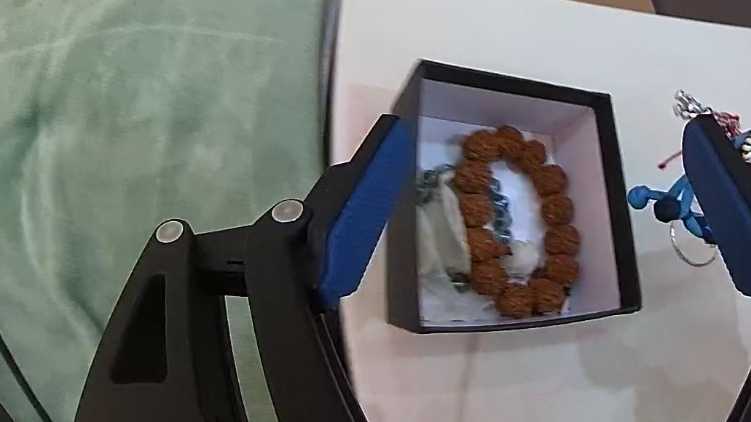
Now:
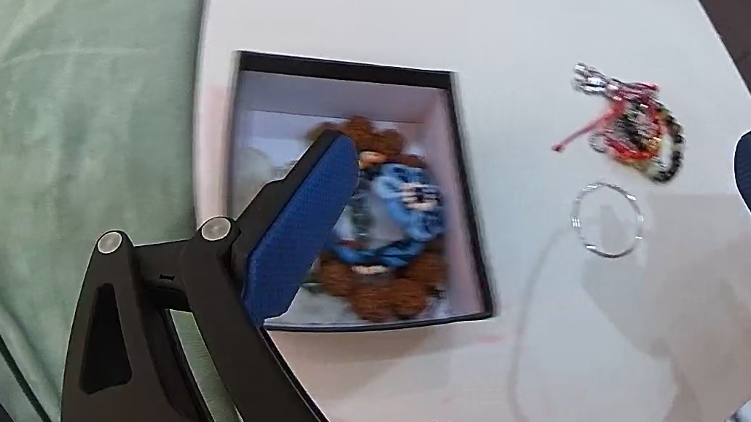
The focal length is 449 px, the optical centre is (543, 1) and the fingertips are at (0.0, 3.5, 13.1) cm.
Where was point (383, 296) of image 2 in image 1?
[528, 295]
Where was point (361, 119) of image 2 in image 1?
[512, 129]
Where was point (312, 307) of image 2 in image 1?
[456, 305]
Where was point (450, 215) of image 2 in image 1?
[591, 221]
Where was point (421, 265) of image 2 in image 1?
[556, 266]
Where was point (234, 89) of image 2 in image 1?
[416, 97]
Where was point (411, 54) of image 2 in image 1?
[538, 68]
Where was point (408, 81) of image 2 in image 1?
[565, 99]
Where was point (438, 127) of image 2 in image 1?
[588, 143]
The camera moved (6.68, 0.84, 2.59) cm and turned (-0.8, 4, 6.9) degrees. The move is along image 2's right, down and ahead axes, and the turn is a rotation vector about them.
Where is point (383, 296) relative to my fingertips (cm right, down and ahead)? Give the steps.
In image 1: (528, 295)
Lens distortion: too large to triangulate
Depth by eye ≈ 15.5 cm
Right of the camera ≈ -7.0 cm
Down from the camera ≈ 12.8 cm
From the fingertips = (right, down, depth) - fingertips = (-7.0, 12.8, 15.5) - (0.0, 3.5, 13.1) = (-7.0, 9.3, 2.4) cm
Between the fingers? no
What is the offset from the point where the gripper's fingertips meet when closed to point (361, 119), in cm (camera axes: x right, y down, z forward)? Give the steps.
In image 1: (512, 129)
Lens distortion: too large to triangulate
Depth by eye ≈ 21.2 cm
Right of the camera ≈ -9.4 cm
Down from the camera ≈ 6.1 cm
From the fingertips = (right, down, depth) - fingertips = (-9.4, 6.1, 21.2) - (0.0, 3.5, 13.1) = (-9.4, 2.6, 8.1) cm
Between the fingers? no
